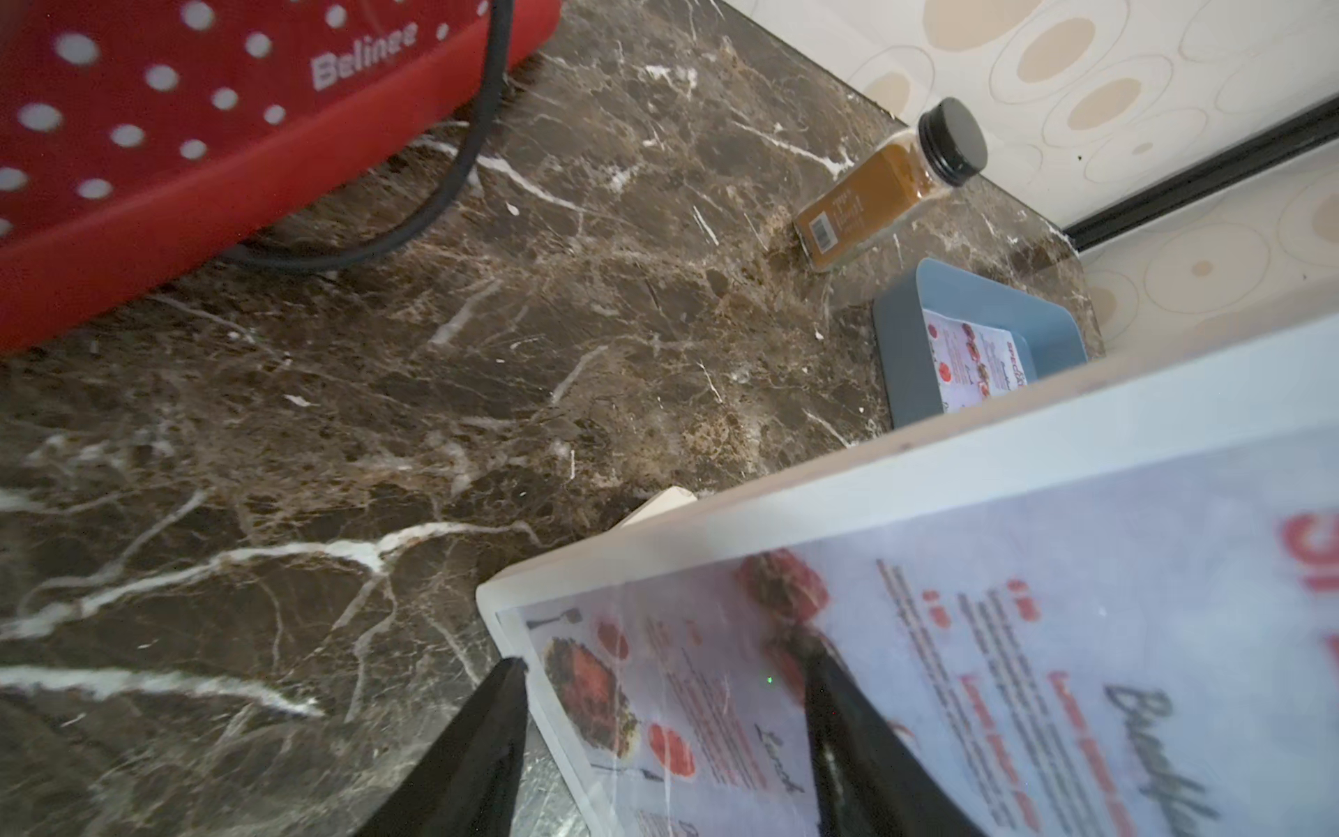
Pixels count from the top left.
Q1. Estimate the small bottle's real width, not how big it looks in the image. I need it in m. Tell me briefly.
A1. Around 0.042 m, I'd say.

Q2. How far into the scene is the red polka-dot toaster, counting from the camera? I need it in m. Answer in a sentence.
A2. That's 0.123 m.

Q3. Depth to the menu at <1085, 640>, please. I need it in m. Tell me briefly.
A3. Estimated at 0.065 m.

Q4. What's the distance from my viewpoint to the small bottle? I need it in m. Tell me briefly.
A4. Close to 0.253 m.

